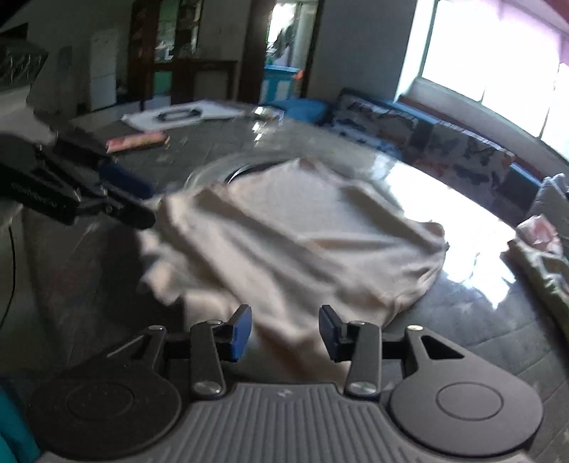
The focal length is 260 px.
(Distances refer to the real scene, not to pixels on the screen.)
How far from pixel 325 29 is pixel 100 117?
3.239 metres

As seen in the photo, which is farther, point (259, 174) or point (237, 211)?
point (259, 174)

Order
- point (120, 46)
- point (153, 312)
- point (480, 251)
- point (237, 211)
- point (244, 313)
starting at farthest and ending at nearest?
point (120, 46) > point (480, 251) > point (237, 211) > point (153, 312) > point (244, 313)

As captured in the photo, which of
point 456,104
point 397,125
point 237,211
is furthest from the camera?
point 456,104

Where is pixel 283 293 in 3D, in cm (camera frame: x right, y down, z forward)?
(0.0, 3.6, 19.8)

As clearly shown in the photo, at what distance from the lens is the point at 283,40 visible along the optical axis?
3.220 m

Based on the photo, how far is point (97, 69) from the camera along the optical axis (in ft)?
8.641

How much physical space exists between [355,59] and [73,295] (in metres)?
2.286

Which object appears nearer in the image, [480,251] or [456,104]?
[480,251]

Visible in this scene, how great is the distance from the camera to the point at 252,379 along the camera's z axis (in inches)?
5.95

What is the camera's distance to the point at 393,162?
0.559m

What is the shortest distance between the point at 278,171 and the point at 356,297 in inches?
10.07

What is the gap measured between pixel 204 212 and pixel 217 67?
290.4cm

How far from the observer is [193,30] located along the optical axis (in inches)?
96.55

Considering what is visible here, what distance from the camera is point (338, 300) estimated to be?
0.640 feet

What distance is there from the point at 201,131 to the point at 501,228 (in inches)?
27.22

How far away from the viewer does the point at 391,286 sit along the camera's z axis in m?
0.245

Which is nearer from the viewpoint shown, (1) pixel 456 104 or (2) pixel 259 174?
(2) pixel 259 174

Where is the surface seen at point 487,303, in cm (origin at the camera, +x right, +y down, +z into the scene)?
(24.7, 7.0, 24.7)

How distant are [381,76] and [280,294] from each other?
83.68 inches

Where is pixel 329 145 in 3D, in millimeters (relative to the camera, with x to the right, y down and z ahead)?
(102, -228, 562)

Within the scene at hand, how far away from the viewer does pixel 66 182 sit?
127mm

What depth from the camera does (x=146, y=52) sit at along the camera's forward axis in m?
3.075
